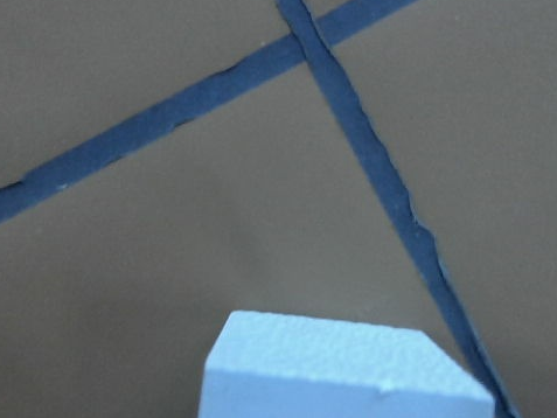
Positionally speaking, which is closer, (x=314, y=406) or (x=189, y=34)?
(x=314, y=406)

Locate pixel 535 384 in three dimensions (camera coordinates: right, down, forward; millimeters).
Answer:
(82, 56, 170)

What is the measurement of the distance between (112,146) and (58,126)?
0.02 m

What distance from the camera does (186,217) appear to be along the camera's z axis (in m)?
0.17

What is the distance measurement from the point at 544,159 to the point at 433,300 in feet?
0.19

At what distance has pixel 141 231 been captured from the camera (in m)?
0.17

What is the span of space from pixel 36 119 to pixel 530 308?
0.17m

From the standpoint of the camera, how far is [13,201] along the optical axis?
172 millimetres

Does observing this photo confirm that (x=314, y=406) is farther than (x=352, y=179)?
No

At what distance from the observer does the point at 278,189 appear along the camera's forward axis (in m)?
0.17

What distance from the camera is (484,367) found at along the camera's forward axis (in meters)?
0.17

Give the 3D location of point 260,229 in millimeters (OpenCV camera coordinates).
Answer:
(-5, 6, 171)

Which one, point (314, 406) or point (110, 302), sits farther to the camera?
point (110, 302)

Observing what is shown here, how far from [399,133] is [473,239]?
0.135 ft

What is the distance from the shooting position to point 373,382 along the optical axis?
0.361 ft

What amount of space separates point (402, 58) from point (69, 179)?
0.11 meters

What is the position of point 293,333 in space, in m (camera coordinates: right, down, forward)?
(0.004, 0.033, 0.145)

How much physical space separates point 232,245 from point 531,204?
0.10 meters

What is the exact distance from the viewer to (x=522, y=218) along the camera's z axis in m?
0.17

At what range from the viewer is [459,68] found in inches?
6.66

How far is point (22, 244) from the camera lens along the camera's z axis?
0.17 meters
